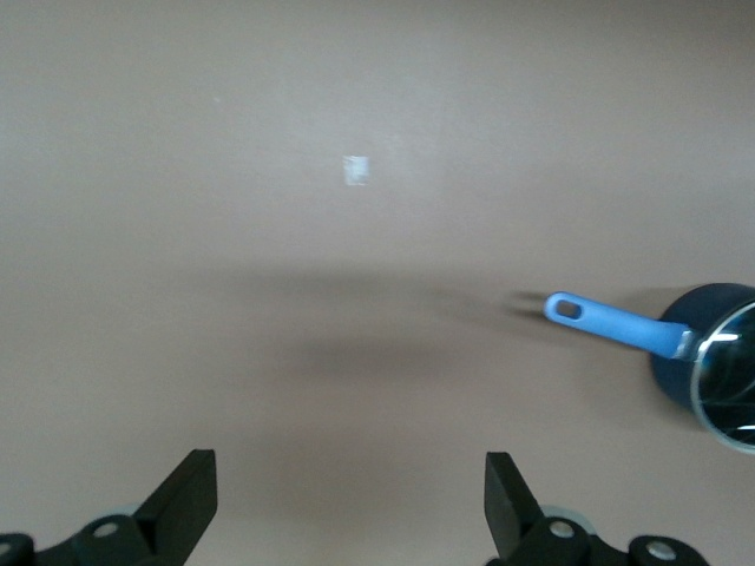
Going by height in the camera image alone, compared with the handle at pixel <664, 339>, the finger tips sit lower.
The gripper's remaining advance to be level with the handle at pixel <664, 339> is 302 millimeters.
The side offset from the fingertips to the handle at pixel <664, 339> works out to 301 millimeters right.
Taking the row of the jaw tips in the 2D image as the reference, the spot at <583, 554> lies below it.
